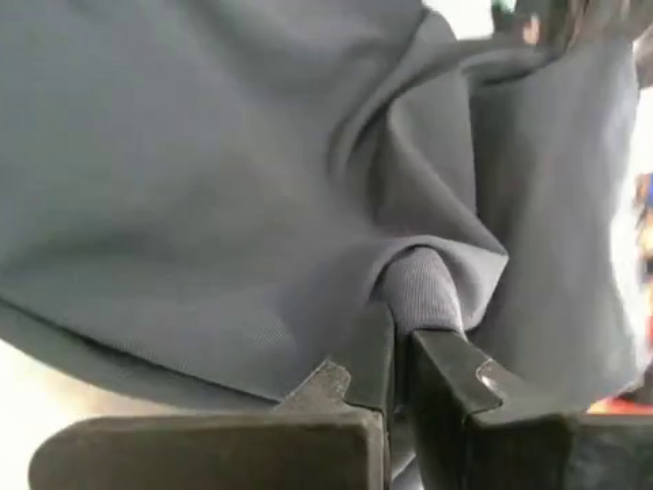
Judging by depth only, is point 168,66 nearer to the viewer than point 218,330? Return a boolean.
false
For this image, determine the depth of point 64,180. Answer in centimeters. Round it.
~14 cm
Quick sanity check: point 45,183 more than 35 cm out from the camera? Return a boolean.
false
depth of point 104,236
Answer in centimeters. Round it.
~15 cm
How far away from the viewer does point 76,44 sit? Answer in centimeters. Round it.
~15 cm
Is point 48,196 in excess of 6.8 cm from the lens? Return a boolean.
true
Please compute the straight-line distance between point 45,183 and point 76,44. Answer in centimeters. Round it.
~5 cm
